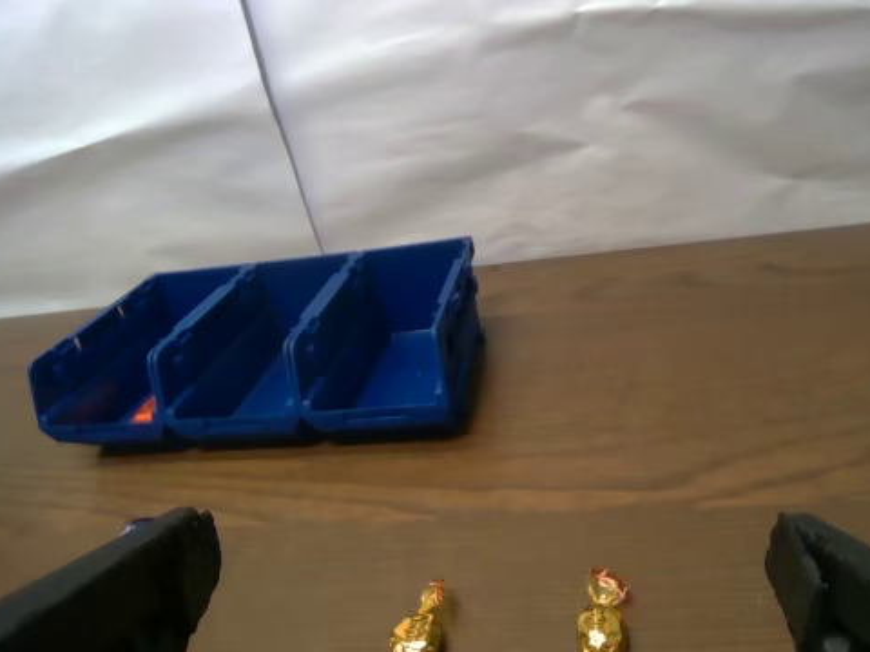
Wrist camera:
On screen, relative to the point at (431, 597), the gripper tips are higher.
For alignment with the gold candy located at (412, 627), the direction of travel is left.
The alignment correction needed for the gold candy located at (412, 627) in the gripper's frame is 4.1 centimetres left and 16.6 centimetres down.
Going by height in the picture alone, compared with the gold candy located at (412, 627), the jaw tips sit higher.
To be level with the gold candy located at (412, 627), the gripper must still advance 9.5 centimetres.
